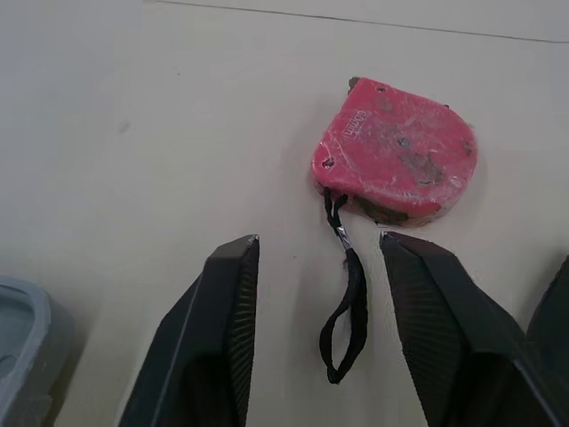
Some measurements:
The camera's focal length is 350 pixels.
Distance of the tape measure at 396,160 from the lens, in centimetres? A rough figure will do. 13 cm
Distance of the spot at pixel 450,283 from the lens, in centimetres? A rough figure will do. 7 cm
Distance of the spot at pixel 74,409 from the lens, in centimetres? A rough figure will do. 10 cm
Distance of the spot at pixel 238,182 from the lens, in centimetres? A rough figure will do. 15 cm
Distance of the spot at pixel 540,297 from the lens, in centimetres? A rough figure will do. 11 cm
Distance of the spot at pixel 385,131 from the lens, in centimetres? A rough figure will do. 14 cm
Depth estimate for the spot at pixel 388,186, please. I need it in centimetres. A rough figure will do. 13 cm
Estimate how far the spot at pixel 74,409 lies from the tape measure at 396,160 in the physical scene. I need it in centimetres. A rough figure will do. 13 cm
